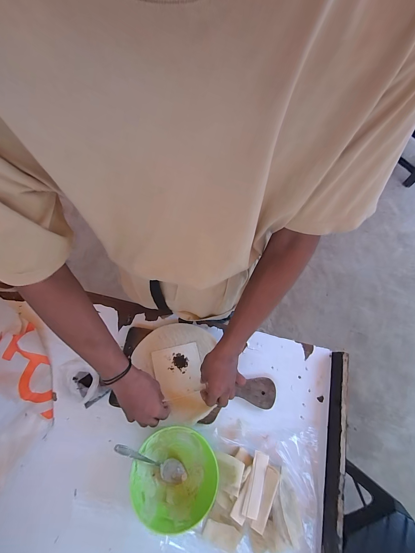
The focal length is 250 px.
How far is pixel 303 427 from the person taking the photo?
52.9 cm

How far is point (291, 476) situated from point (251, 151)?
0.601 meters

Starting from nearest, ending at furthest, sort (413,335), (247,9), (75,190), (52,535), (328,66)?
(247,9) → (328,66) → (75,190) → (52,535) → (413,335)

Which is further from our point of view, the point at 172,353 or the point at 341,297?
the point at 341,297

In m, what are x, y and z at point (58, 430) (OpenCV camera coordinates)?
(-0.300, 0.309, 0.492)

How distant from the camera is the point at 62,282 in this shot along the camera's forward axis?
1.102ft

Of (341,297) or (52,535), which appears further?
(341,297)

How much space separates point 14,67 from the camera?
148mm

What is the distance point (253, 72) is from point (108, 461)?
2.092 feet

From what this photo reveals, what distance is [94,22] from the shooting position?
14.4 cm

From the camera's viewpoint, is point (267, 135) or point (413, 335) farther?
point (413, 335)

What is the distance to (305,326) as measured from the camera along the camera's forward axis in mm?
1367

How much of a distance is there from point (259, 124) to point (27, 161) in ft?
0.664

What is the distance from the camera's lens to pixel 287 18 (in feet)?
0.499

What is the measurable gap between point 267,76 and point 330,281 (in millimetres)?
1539

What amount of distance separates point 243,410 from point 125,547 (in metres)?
0.315

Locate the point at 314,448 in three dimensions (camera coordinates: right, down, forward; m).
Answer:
(0.226, 0.365, 0.518)

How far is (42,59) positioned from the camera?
149 millimetres

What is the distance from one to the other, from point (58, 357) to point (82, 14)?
0.563 meters

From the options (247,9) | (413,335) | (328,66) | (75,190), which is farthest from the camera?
(413,335)

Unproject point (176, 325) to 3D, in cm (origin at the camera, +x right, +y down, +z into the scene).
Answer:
(-7.3, 11.4, 57.7)

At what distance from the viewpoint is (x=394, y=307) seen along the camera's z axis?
148.7 cm

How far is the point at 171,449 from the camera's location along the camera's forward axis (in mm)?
496
